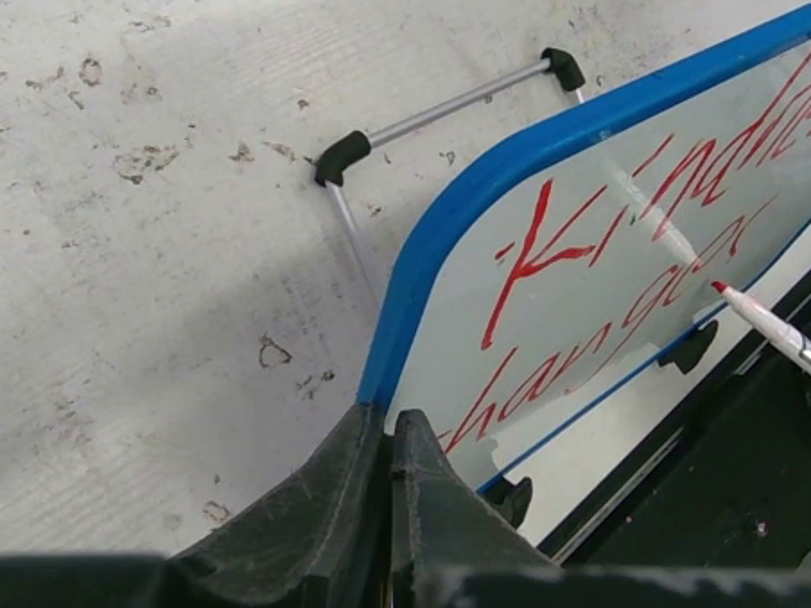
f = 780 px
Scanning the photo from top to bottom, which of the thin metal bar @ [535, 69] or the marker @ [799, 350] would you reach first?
the thin metal bar

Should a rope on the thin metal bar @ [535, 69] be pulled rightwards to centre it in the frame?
no

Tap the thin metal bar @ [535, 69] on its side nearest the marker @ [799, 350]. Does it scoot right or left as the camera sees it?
left

